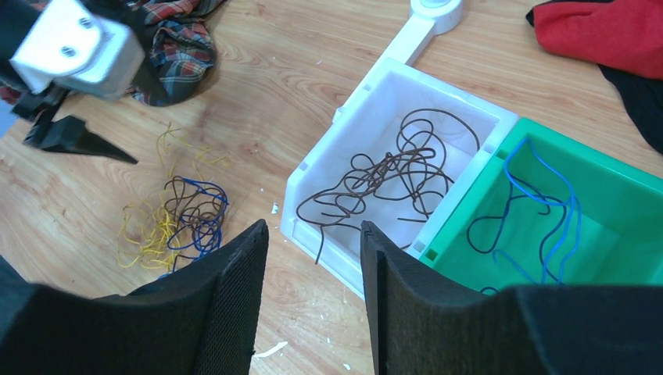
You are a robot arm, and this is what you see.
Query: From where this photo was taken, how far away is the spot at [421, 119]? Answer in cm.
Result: 30.7 centimetres from the camera.
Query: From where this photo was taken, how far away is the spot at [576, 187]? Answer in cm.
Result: 25.5 centimetres from the camera.
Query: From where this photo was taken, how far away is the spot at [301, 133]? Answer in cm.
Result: 38.5 centimetres from the camera.
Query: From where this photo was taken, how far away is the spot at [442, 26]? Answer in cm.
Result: 37.7 centimetres from the camera.
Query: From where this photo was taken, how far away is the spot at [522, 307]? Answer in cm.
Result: 3.3 centimetres from the camera.
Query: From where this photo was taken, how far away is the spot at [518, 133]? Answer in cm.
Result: 24.2 centimetres from the camera.
